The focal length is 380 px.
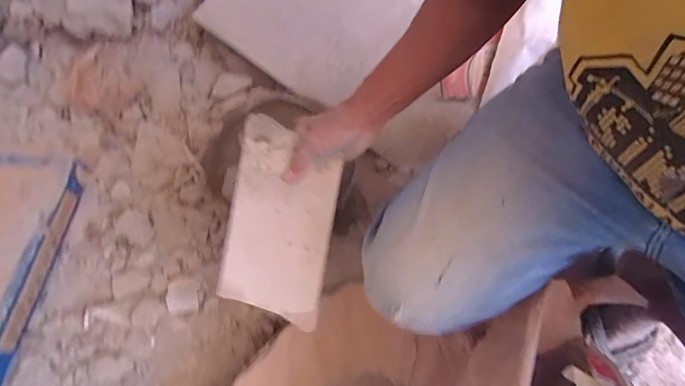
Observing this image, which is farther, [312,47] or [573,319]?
[312,47]

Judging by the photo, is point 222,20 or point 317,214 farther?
point 222,20

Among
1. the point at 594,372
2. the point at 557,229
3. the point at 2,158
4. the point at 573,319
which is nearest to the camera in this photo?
the point at 557,229

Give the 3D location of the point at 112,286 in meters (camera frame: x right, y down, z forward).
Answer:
(-0.417, 0.169, 0.693)

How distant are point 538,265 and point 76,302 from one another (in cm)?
75.2

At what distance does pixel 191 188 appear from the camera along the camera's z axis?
2.476 ft

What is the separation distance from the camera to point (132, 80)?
2.713ft

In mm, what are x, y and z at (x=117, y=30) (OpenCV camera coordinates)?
(-478, -345, 812)

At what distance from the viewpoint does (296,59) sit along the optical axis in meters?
0.786

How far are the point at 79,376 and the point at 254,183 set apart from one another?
1.528 ft

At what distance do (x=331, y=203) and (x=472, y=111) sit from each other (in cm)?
43.7

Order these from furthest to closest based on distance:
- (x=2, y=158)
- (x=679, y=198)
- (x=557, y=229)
(x=2, y=158)
(x=557, y=229)
(x=679, y=198)

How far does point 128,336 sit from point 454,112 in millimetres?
726

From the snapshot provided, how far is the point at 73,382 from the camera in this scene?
24.15 inches

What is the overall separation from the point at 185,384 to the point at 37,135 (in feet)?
1.963

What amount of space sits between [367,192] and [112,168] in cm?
52.2

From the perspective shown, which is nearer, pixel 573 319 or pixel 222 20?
pixel 573 319

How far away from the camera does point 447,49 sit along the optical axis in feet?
1.398

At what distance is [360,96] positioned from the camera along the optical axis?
439mm

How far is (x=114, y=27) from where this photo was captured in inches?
31.64

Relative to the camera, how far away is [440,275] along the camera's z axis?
35.6 cm

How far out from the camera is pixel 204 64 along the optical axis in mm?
829

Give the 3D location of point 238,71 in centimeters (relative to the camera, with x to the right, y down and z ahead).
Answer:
(-22.3, -26.1, 82.3)
